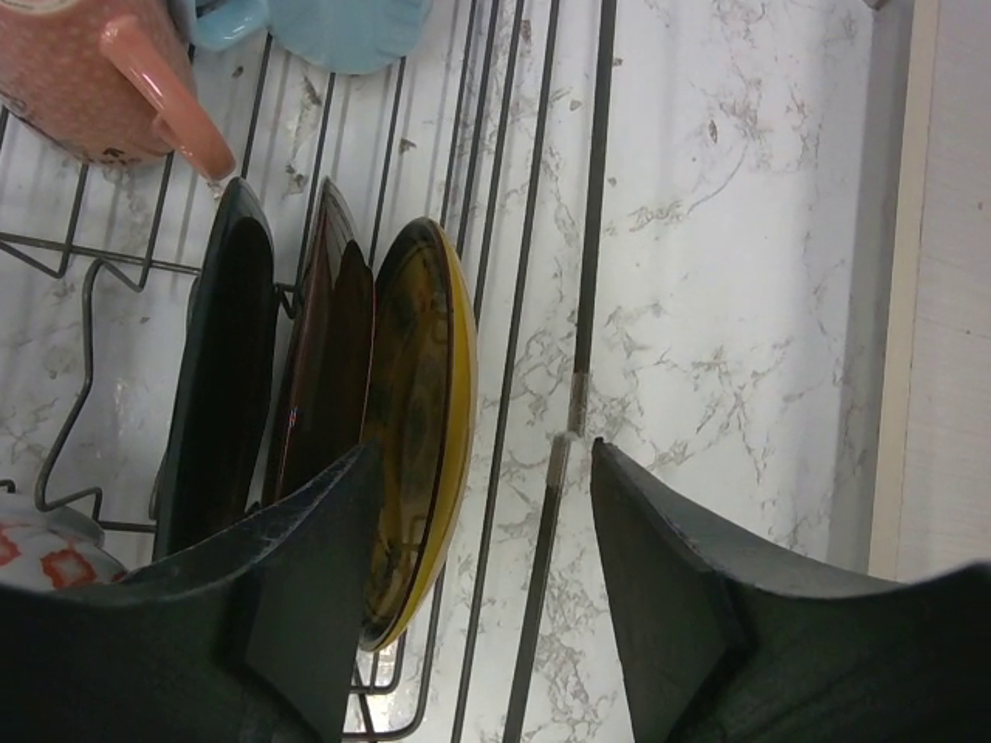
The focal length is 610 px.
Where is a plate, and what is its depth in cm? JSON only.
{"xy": [411, 527], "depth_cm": 17.5}
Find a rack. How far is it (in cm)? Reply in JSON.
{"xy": [383, 677], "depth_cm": 28.9}
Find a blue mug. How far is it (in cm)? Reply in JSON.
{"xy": [352, 37], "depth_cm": 25.1}
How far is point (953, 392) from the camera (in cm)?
32.4
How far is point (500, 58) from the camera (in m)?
0.328
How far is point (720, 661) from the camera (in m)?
0.065
